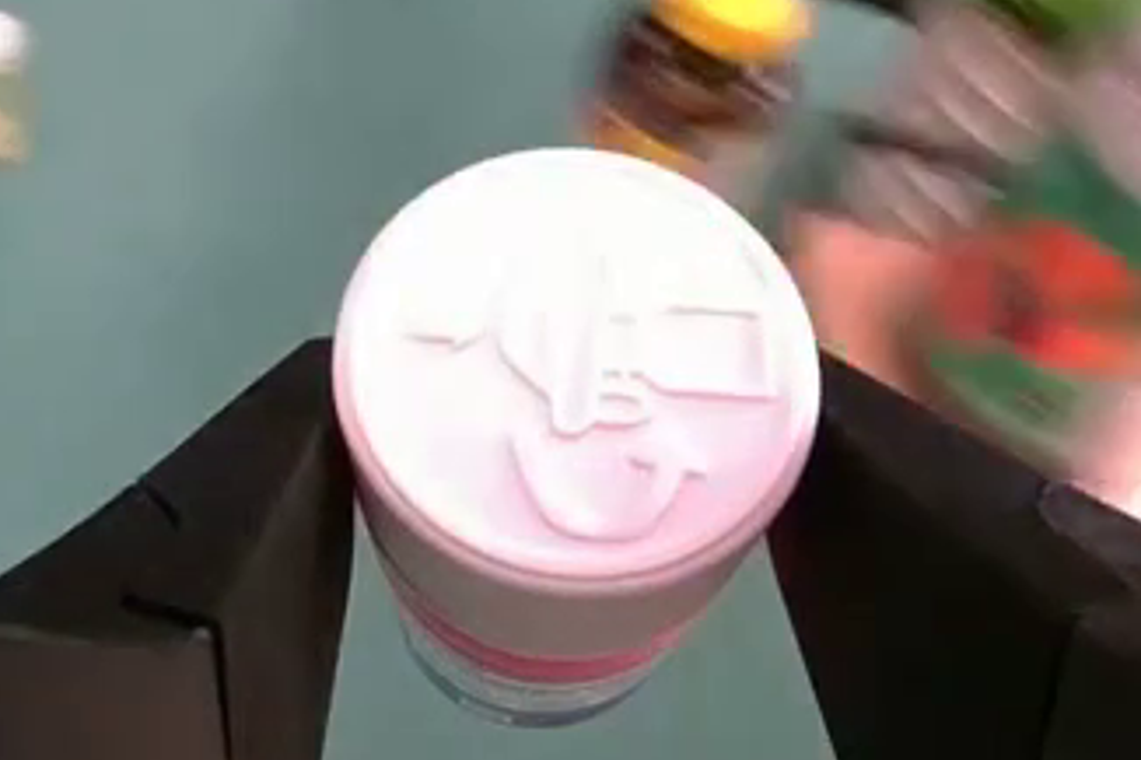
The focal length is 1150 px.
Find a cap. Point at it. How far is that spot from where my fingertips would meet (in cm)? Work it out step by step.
Where the fingertips would meet: pixel (586, 405), depth ~ 10.9 cm
Cap: pixel (575, 387), depth ~ 8.6 cm
Ahead = object depth - fingertip depth = 8.6 - 10.9 = -2.3 cm
Right of the fingertips ~ -0.3 cm
Down from the fingertips ~ -0.5 cm
Total distance = sqrt(ahead**2 + right**2 + down**2) = sqrt((-2.3)**2 + (-0.3)**2 + (-0.5)**2) = 2.4 cm
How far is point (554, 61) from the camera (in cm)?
56.0
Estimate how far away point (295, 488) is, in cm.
7.5
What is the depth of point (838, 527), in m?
0.087
